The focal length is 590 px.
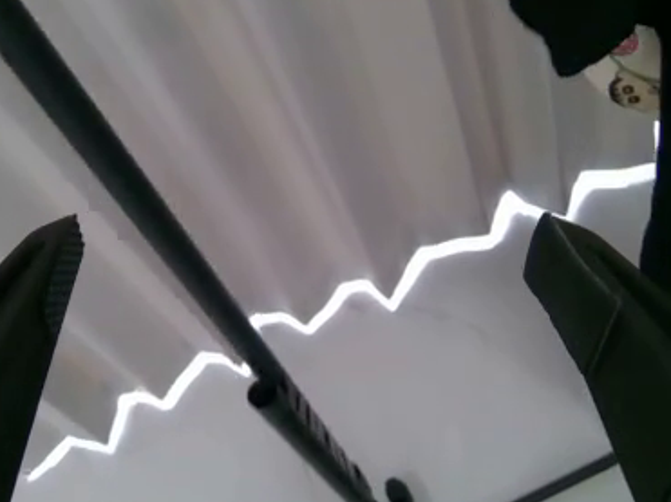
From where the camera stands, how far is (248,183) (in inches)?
46.21

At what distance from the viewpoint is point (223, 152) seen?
1.098 m

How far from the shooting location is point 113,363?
1347 mm

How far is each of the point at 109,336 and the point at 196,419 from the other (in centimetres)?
27.3

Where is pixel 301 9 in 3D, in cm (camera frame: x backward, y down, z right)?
(-96.3, -39.5, -5.8)

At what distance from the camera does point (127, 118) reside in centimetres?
97.2

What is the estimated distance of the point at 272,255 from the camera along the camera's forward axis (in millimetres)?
1321

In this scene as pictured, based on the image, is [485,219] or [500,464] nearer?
[500,464]

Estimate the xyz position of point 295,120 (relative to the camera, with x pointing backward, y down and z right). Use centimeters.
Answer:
(-110.8, -24.6, -7.7)

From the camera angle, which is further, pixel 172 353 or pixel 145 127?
pixel 172 353

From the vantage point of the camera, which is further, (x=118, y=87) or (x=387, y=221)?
(x=387, y=221)

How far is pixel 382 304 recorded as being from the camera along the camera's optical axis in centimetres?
133.2

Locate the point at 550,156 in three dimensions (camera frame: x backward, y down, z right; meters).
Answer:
(-1.353, -0.207, 0.463)

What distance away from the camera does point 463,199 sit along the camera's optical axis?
140.7 cm

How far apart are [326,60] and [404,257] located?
0.511 metres

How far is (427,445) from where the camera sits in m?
1.116

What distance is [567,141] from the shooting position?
135.3 centimetres

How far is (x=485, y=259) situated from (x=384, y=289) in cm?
22.6

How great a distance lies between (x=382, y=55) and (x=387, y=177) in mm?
298

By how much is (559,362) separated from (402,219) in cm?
46.7

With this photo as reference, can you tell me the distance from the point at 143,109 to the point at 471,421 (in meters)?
0.815
